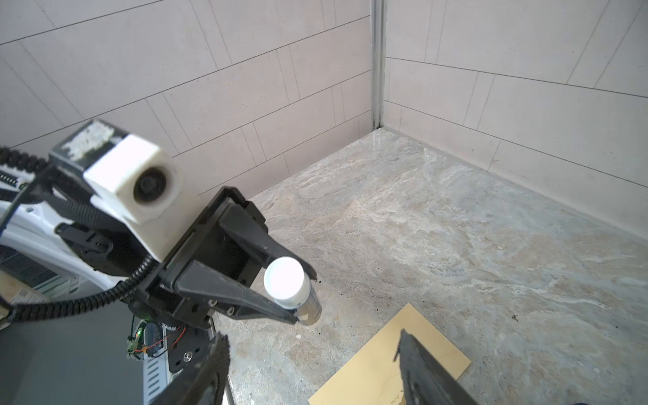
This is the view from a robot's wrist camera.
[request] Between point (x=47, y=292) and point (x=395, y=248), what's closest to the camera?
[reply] Point (x=395, y=248) is closest.
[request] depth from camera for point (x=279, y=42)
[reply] Maybe 587 millimetres.
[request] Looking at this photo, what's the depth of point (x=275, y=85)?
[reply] Close to 634 millimetres.
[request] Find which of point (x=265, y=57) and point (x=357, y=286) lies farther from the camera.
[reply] Point (x=265, y=57) lies farther out.
